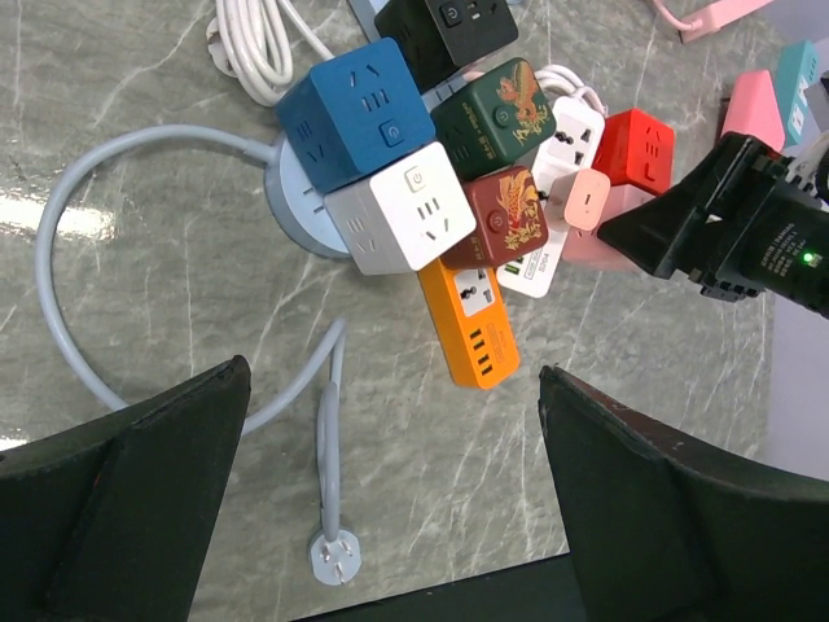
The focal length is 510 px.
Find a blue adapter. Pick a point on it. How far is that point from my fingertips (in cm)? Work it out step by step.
Where the fingertips would meet: pixel (392, 374), depth ≈ 14.9 cm
Blue adapter: pixel (355, 115), depth ≈ 26.5 cm
Forward = object depth - fingertip depth = 26.5 - 14.9 = 11.6 cm
Right of the fingertips ≈ -2.4 cm
Down from the fingertips ≈ -12.2 cm
Straight-line distance = √(forward² + right² + down²) = √(11.6² + (-2.4)² + (-12.2)²) = 17.0 cm
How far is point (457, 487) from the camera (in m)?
0.43
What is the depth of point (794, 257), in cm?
30.3
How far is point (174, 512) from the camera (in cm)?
10.5
